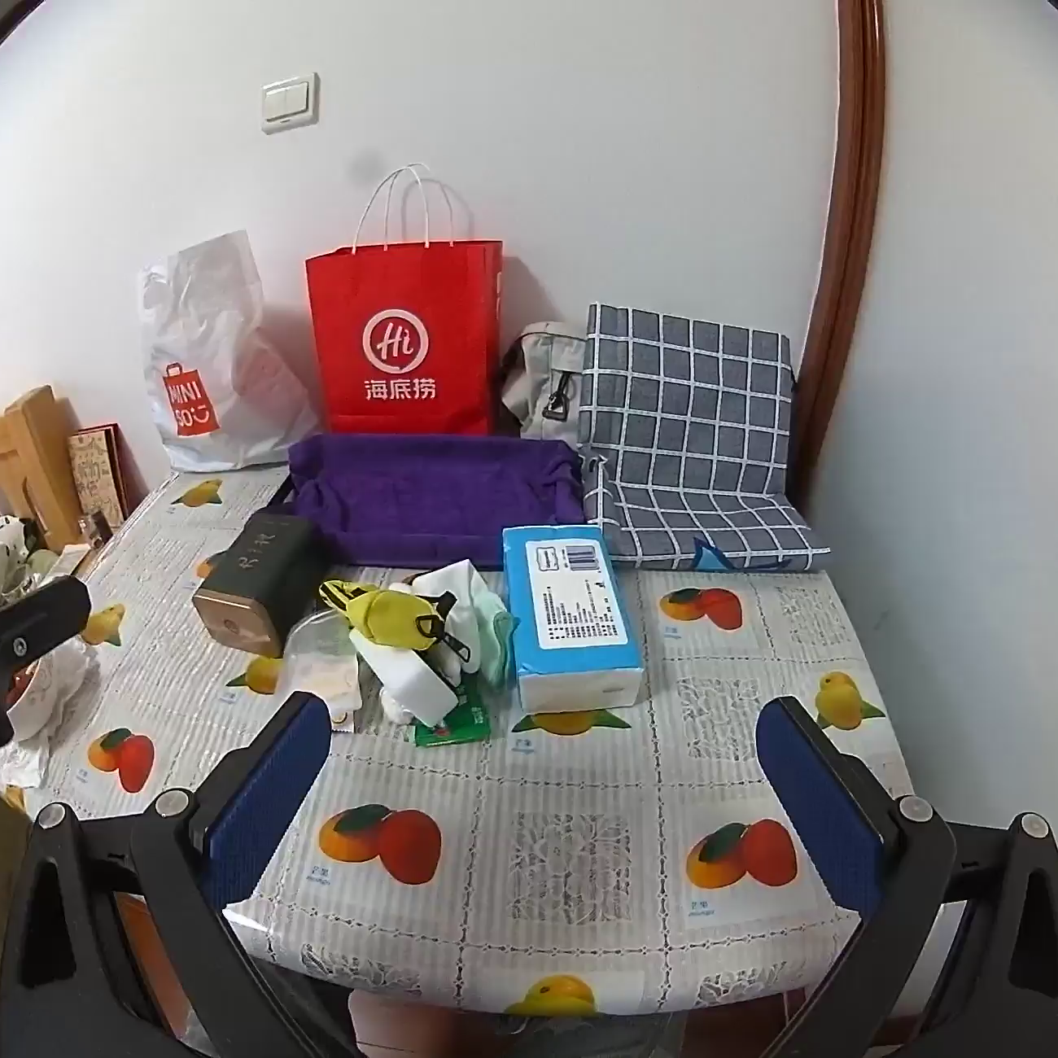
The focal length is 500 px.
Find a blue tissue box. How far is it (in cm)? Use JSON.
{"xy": [576, 652], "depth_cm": 34.5}
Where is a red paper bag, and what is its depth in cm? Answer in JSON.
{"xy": [404, 317], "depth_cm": 54.1}
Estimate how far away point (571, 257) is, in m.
0.607
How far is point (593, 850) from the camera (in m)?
0.286
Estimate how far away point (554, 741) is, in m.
0.348
